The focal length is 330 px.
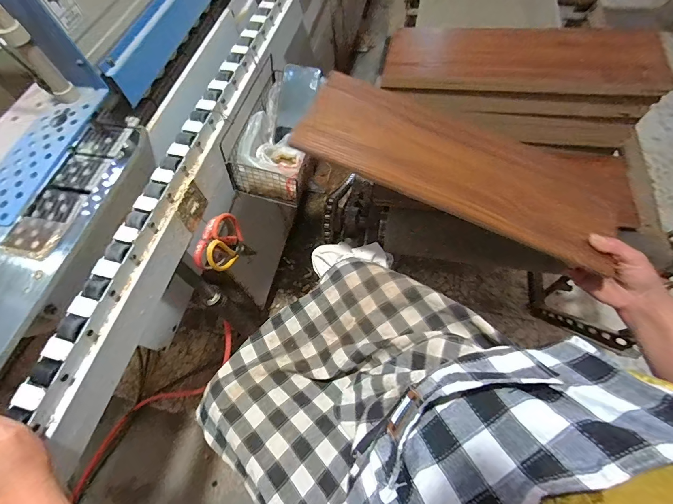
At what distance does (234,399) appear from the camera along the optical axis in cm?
52.8

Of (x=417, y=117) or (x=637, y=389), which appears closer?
(x=637, y=389)

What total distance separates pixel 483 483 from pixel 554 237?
343 millimetres

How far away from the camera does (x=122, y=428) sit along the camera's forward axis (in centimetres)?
116.6

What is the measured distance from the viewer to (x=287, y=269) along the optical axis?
1.39 metres

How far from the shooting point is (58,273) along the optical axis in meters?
0.41

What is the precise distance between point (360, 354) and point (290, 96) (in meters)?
0.53

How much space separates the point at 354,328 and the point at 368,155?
28.4cm

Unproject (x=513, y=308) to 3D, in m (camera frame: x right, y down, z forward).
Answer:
(0.704, 0.224, 1.319)

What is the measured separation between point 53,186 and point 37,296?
0.567ft

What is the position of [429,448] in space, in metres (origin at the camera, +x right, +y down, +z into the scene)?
(0.072, 0.153, 0.258)

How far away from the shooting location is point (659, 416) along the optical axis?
0.21 meters

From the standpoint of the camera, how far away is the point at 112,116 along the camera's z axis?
51.4cm

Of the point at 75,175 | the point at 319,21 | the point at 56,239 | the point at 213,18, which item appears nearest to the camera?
the point at 56,239

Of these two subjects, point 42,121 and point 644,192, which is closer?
point 42,121

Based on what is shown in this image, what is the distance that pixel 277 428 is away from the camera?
0.49 meters

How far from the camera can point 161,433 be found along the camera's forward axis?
1.17 m

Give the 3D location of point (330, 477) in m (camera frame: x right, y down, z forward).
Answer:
(-0.009, 0.311, 0.453)

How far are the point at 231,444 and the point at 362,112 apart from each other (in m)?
0.54

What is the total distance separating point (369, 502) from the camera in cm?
25.9

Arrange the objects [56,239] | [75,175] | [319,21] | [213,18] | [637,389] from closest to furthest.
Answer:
[637,389]
[56,239]
[75,175]
[213,18]
[319,21]

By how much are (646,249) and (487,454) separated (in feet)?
2.11

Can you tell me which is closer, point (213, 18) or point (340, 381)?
point (340, 381)
